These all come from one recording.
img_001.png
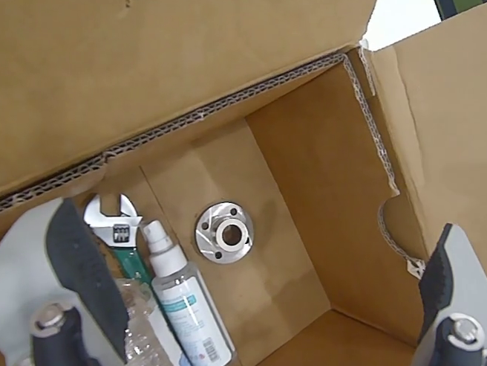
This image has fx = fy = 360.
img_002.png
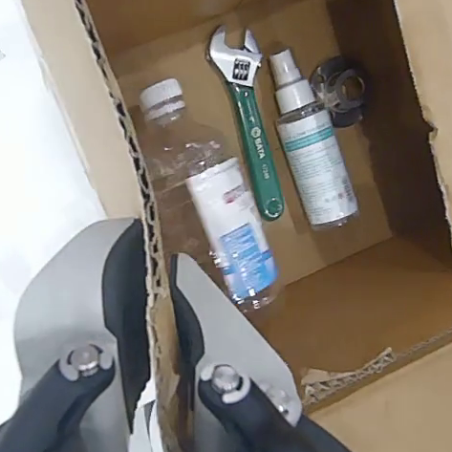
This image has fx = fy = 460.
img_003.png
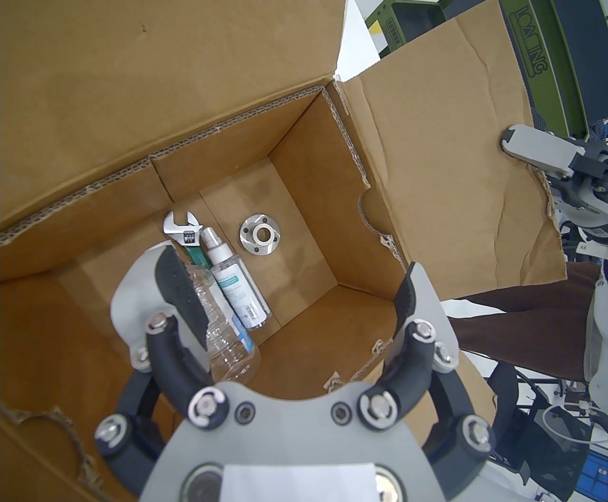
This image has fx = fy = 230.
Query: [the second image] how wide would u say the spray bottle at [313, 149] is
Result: Around 3.9 centimeters across.
